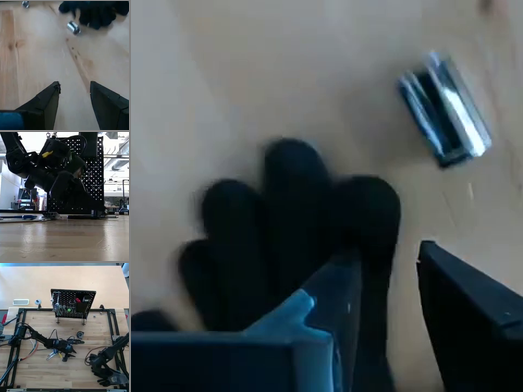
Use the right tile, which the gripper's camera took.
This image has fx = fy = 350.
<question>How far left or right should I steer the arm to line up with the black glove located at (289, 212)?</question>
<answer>left 3.2 centimetres</answer>
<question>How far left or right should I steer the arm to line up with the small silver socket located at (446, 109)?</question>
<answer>right 1.3 centimetres</answer>
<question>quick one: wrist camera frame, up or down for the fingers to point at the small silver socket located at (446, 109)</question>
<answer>up</answer>
